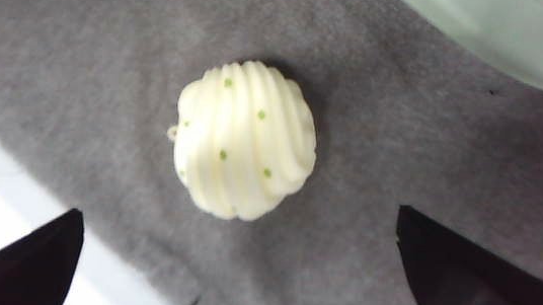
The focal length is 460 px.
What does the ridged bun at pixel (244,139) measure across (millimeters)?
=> Roughly 54 millimeters.
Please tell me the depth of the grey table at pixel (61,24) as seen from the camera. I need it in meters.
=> Roughly 0.195 meters.
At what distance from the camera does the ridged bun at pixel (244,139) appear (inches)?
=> Roughly 6.2 inches.
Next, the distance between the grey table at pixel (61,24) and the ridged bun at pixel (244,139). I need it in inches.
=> Roughly 3.9 inches.
